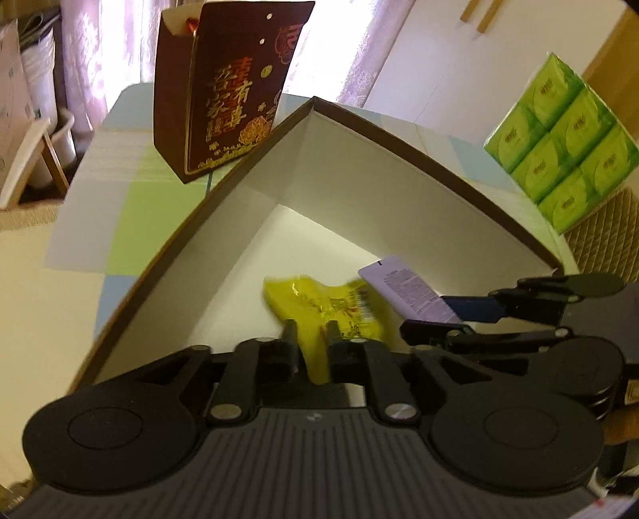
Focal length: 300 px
the surface at (266, 211) depth from viewpoint:
23.7 cm.
the surface at (378, 98) depth from viewpoint:
118.2 cm.
the surface at (252, 120) depth from viewpoint:
24.5 cm.
closer one (the surface at (435, 319), the surface at (495, 148)):
The surface at (435, 319).
the surface at (276, 56) distance to camera:
19.4 cm.
distance from the surface at (495, 148) to the surface at (306, 306):
52.4 cm.
the surface at (306, 306) depth from viewpoint:
20.1 cm.
spatial distance the surface at (435, 319) to the surface at (266, 211):
15.3 cm.
